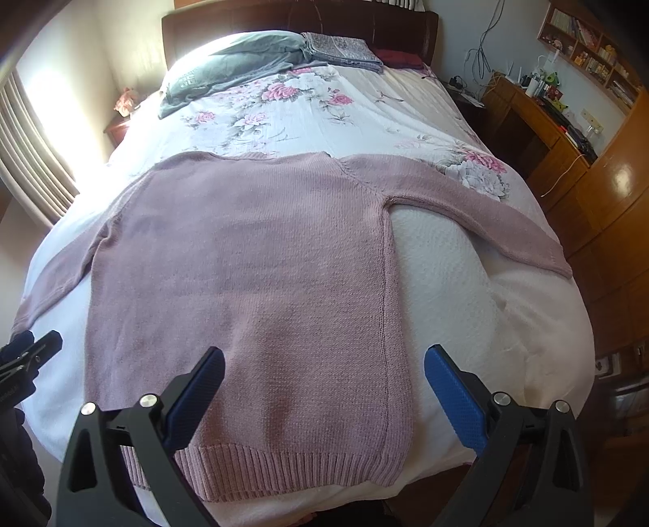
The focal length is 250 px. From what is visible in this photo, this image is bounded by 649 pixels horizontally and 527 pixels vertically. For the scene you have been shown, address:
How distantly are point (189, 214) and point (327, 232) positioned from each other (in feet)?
0.672

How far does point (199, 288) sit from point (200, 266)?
28mm

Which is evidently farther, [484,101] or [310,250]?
[484,101]

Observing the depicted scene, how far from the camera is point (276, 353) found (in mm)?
225

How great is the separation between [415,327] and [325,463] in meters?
0.165

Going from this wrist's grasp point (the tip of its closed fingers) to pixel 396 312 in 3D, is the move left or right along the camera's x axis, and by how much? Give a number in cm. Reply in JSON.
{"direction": "right", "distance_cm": 6.7}

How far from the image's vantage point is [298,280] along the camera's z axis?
0.259m

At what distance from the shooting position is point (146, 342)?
23.7 centimetres

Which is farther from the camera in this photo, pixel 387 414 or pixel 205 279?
pixel 205 279

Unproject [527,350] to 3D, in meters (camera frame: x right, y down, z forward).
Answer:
(0.298, 0.108, 0.264)

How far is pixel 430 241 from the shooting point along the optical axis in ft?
0.917

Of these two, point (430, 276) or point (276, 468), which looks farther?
point (430, 276)

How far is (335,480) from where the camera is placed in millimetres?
204

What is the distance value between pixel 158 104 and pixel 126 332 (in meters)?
1.112

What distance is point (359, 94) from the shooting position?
30.62 inches

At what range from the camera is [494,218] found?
1.231 feet

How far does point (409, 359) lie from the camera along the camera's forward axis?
0.219 metres

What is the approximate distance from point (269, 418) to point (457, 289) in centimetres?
23.8

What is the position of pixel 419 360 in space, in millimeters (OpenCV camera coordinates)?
(92, 81, 219)

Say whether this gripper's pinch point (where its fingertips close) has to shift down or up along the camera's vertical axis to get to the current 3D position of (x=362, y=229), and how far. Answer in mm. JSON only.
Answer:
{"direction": "up", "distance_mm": 89}

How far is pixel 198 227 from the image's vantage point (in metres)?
0.301

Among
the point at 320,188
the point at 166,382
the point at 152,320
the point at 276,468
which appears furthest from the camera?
the point at 320,188

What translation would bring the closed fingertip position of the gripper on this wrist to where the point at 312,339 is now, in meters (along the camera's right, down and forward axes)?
(-0.012, 0.024, 0.102)

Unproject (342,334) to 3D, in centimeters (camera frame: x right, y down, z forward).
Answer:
(1.7, 5.4, 23.1)

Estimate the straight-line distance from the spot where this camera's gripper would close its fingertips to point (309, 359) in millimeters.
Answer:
104

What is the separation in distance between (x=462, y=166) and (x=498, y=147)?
1.996 metres

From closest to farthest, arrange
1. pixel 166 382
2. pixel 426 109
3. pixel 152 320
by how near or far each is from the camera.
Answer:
pixel 166 382, pixel 152 320, pixel 426 109
